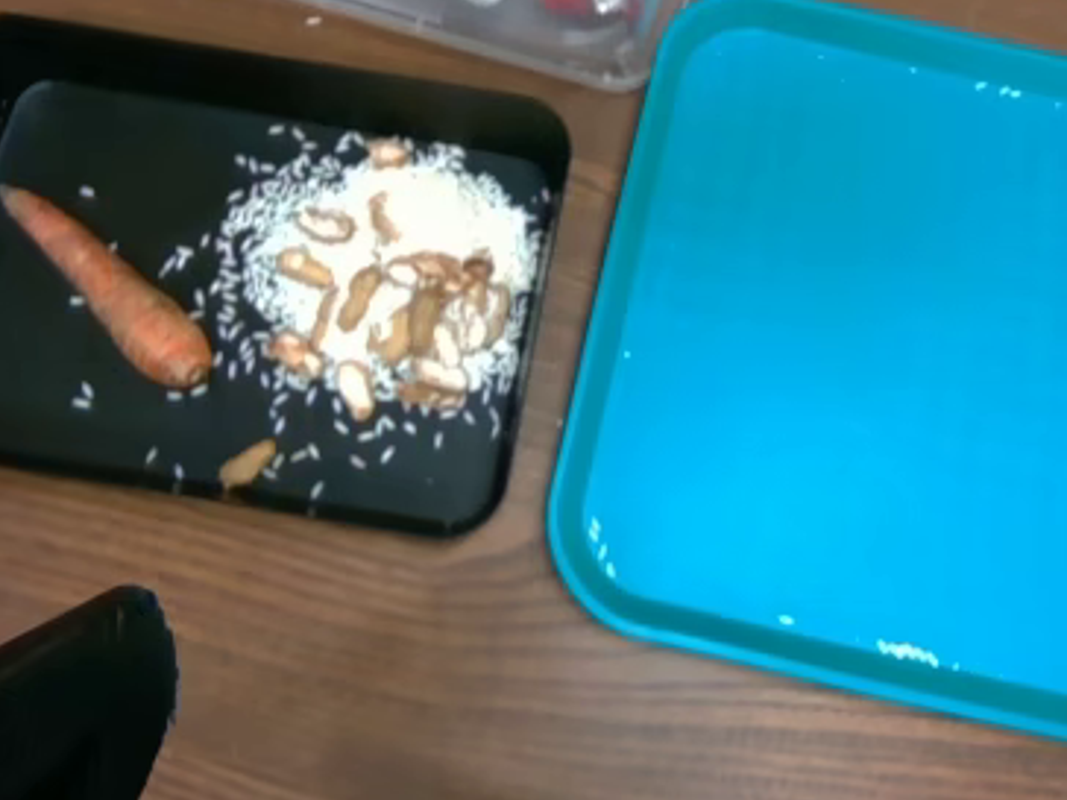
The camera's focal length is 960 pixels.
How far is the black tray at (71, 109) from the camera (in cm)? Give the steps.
True span ~ 18.7 cm
Opposite edges: (150, 488), (220, 51)
Span in pixels = sqrt((220 - 150)**2 + (488 - 51)**2) = 443 px
Distance = focal length * true span / span in pixels = 960 * 18.7 / 443 = 40.5 cm
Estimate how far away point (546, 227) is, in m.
0.426
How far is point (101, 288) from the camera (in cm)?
38.7
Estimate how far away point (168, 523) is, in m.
0.382
